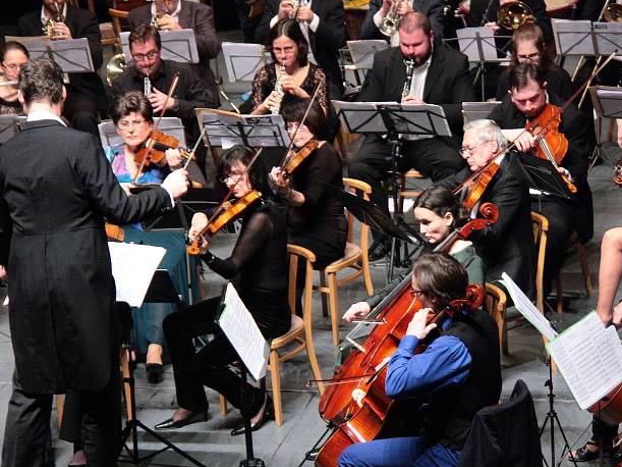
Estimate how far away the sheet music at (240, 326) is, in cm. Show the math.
Edge pixels: (228, 283), (259, 381)
Actual size: about 36.6 cm
Apparent size = sqrt((259 - 228)^2 + (381 - 283)^2) = 103 px
Focal length: about 2250 px
Distance = focal length * actual size / apparent size = 2250 * 36.6 / 103 = 799.5 cm
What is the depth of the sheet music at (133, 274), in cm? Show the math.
Edge pixels: (137, 244), (137, 307)
Actual size: about 25.6 cm
Apparent size = 307 - 244 = 63 px
Distance = focal length * actual size / apparent size = 2250 * 25.6 / 63 = 914.3 cm
